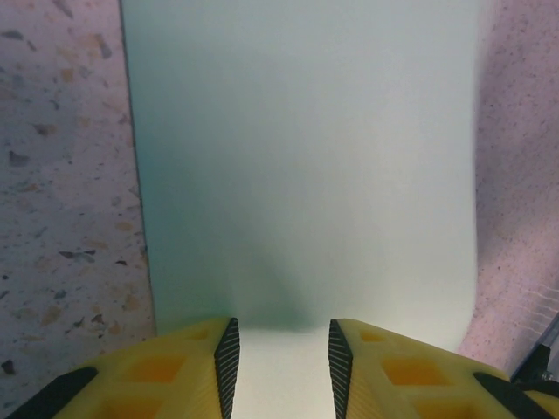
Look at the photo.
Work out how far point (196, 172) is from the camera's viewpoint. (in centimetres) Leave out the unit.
8.6
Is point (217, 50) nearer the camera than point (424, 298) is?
yep
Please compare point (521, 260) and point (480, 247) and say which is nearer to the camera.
point (480, 247)
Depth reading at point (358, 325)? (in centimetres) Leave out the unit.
8.3
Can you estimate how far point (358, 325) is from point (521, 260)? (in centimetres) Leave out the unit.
26.3
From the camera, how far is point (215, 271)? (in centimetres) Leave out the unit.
9.8
